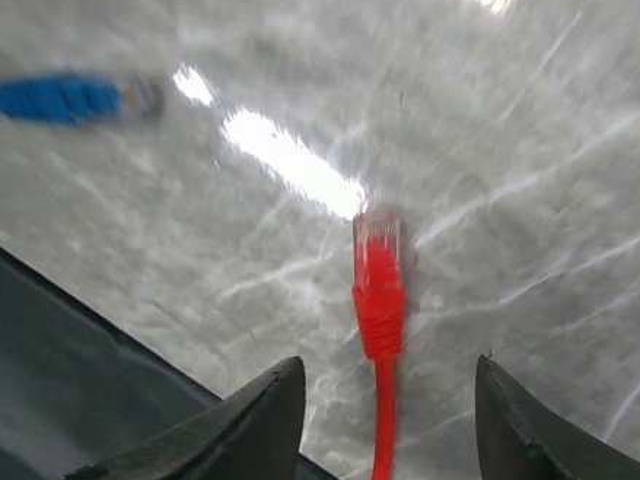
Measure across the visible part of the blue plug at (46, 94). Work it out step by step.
Physical span ≈ 1.3 cm
Opposite edges: (46, 75), (46, 121)
Span in the image = 121 - 75 = 46 px
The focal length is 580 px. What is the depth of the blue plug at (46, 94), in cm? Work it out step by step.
Depth = focal length * physical span / span in the image = 580 * 1.3 / 46 = 16.4 cm
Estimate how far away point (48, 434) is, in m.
0.202
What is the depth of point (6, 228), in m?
0.185
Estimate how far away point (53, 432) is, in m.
0.202
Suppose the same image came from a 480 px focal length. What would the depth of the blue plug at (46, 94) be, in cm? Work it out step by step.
Depth = focal length * physical span / span in the image = 480 * 1.3 / 46 = 13.6 cm
